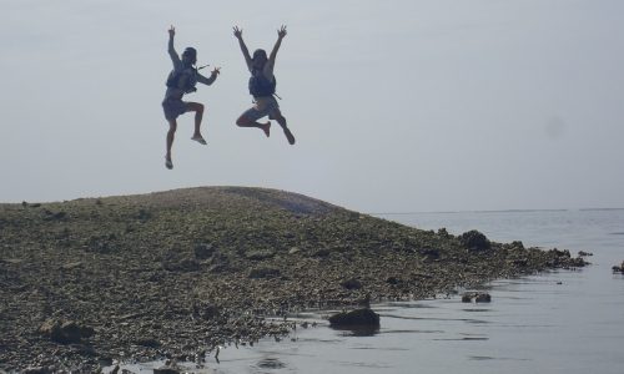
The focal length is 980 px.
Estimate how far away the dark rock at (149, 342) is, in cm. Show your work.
Opposite edges: (136, 340), (160, 344)
Real size: about 37.0 cm
Apparent size = sqrt((160 - 136)^2 + (344 - 340)^2) = 24 px
Depth = focal length * real size / apparent size = 980 * 37.0 / 24 = 1510.8 cm
